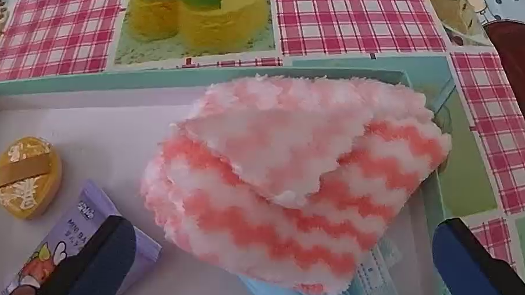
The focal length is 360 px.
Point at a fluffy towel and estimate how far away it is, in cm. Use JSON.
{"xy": [282, 177], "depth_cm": 12.8}
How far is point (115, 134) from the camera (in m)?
0.198
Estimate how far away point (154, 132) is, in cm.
20.0
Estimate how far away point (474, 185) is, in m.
0.189
